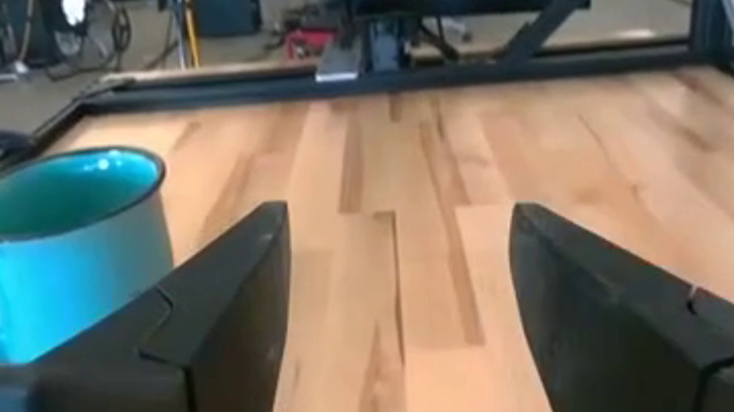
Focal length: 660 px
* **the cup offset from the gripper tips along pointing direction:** 18.5 cm
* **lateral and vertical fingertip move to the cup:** left 15.9 cm / down 12.0 cm
